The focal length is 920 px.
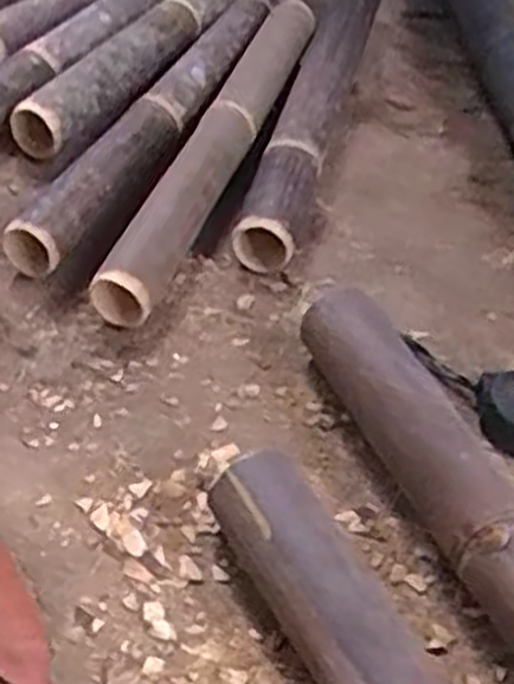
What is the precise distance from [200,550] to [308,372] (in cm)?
21.4

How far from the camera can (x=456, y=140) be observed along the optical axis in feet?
3.775

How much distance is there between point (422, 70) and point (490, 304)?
0.435 m

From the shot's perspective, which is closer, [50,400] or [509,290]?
[50,400]

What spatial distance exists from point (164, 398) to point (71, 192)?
23.3cm

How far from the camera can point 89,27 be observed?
1136 millimetres

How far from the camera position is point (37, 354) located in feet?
2.802

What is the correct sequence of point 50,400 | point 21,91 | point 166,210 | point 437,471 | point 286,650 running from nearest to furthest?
1. point 286,650
2. point 437,471
3. point 50,400
4. point 166,210
5. point 21,91

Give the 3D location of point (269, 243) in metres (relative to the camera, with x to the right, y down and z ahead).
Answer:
(0.012, -0.097, 0.925)

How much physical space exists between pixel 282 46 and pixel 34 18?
313mm

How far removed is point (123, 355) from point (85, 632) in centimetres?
28.6

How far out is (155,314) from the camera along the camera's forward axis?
88.9 centimetres

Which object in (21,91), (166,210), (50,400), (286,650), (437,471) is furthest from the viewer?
(21,91)

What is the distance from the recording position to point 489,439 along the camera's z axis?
2.675 ft

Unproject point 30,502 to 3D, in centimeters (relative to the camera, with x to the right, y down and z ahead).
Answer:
(-18.0, 12.7, 71.4)

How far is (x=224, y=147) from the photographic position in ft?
3.296

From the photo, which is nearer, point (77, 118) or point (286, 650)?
point (286, 650)

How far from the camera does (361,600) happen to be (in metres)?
0.602

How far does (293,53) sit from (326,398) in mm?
544

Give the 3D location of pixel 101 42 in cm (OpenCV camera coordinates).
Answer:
(-18.3, -34.9, 110.3)

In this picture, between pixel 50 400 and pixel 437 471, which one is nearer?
pixel 437 471

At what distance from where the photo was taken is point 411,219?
1.052 metres

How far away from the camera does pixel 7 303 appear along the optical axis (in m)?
0.871
